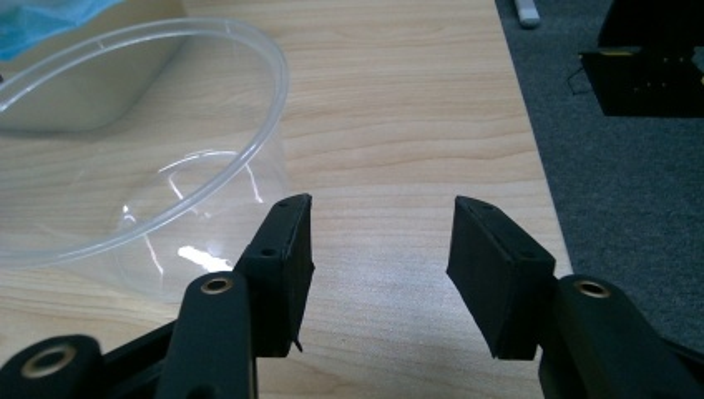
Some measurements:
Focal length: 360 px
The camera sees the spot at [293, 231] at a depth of 0.08 metres.
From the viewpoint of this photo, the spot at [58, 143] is 0.22 metres away.
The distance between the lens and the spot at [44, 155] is 0.22 metres.
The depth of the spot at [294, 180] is 0.18 metres.
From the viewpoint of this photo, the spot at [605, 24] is 1.15 metres away.
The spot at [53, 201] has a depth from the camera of 0.19 metres.
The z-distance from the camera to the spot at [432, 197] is 0.17 metres.
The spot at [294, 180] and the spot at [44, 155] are 0.16 metres apart.
